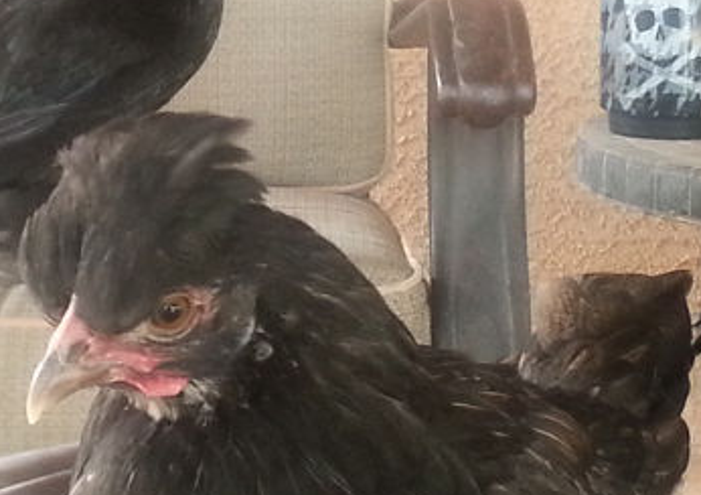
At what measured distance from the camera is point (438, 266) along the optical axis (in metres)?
1.04

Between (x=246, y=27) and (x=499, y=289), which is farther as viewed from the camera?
(x=246, y=27)

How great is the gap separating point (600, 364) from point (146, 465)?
301 millimetres

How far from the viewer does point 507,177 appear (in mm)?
1038

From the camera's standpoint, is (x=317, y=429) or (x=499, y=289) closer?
(x=317, y=429)

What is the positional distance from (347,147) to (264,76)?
11cm

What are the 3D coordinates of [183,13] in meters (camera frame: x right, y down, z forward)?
(-0.13, -0.18, 1.10)

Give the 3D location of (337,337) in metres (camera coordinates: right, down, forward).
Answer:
(0.00, 0.03, 0.50)

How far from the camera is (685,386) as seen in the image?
746 mm

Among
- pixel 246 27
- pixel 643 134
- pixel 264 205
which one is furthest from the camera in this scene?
pixel 246 27

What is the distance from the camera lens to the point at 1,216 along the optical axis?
1060 millimetres

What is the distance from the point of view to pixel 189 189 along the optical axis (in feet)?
1.46

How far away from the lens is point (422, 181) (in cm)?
160

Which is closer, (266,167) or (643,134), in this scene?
(643,134)

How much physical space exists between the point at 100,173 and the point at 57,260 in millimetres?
33

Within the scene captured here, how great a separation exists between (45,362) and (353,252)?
0.68 metres

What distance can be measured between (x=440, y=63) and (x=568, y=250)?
58cm

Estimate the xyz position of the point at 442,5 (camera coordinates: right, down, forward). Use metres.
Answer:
(0.08, -0.20, 1.23)

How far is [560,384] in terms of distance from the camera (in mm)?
731

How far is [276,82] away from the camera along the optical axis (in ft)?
4.57

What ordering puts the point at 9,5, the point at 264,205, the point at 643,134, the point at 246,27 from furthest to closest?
the point at 246,27, the point at 9,5, the point at 643,134, the point at 264,205

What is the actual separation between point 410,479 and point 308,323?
7 centimetres

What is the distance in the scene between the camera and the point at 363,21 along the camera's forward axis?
4.60 ft
